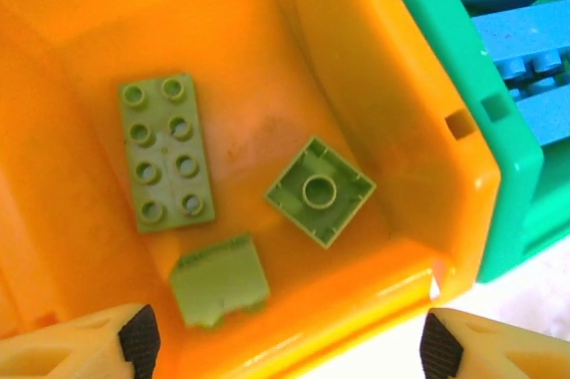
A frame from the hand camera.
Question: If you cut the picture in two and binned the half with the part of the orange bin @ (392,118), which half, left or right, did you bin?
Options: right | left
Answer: right

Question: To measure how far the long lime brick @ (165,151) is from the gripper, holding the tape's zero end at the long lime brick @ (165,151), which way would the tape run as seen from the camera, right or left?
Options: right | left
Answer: right

